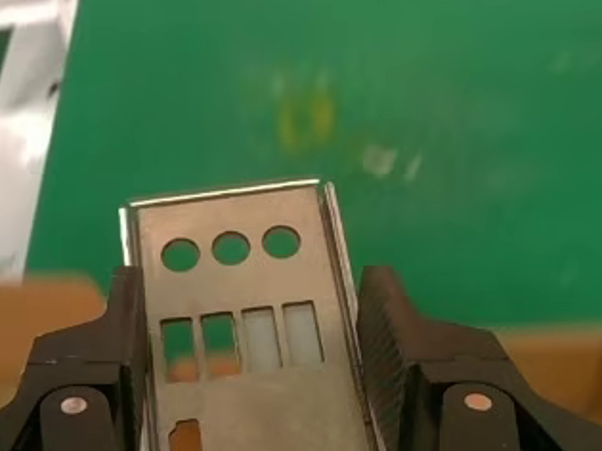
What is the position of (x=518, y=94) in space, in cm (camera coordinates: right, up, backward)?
(11.4, 6.9, -46.7)

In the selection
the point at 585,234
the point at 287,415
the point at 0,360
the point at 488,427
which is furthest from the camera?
the point at 585,234

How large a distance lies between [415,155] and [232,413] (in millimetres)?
312

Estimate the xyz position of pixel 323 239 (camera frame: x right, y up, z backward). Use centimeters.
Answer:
(0.4, -0.3, -17.5)

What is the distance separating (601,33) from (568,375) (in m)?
0.241

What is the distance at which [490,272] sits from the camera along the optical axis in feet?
1.303

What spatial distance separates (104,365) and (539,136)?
1.179 ft

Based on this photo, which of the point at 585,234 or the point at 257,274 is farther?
the point at 585,234

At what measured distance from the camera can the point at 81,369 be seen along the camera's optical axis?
0.123 metres

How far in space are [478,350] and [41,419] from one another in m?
0.069

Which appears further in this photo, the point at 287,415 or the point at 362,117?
the point at 362,117

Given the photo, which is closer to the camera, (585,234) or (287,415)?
(287,415)

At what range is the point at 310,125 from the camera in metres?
0.473

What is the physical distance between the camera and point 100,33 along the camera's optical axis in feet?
1.832

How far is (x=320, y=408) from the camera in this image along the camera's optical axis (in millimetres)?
155

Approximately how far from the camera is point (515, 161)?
0.437 metres

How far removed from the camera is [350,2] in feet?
1.762

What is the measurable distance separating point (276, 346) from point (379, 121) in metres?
0.318

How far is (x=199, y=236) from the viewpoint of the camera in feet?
0.575

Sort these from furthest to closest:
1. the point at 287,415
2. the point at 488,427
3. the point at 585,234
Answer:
the point at 585,234, the point at 287,415, the point at 488,427

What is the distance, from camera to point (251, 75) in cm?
50.7

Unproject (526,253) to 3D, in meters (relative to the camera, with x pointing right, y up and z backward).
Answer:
(0.102, -0.014, -0.401)

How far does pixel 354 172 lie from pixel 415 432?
319mm
